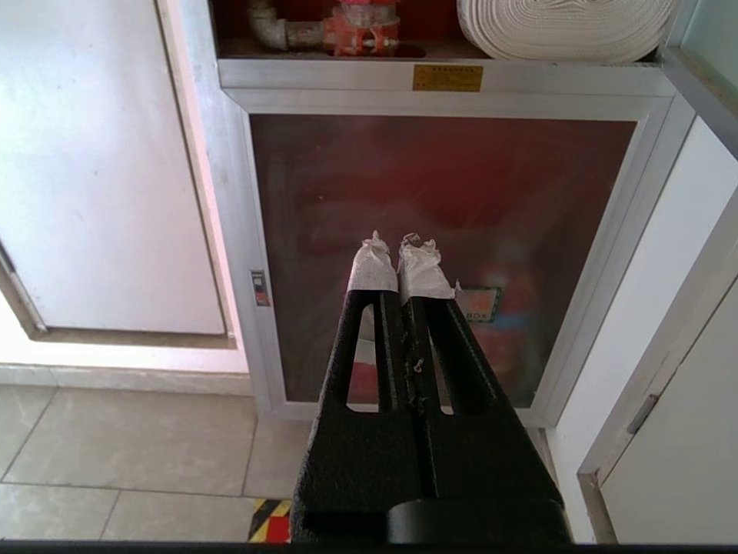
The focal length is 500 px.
is the camera less than 200 centimetres away from the spot at (263, 309)
(Y/N)
Answer:
Y
is the camera less than 30 centimetres away from the spot at (704, 27)
(Y/N)
Answer:
N
is the camera less than 70 centimetres away from the spot at (5, 508)
(Y/N)
Answer:
N
is the camera less than 260 centimetres away from the spot at (89, 492)
(Y/N)
Answer:
Y
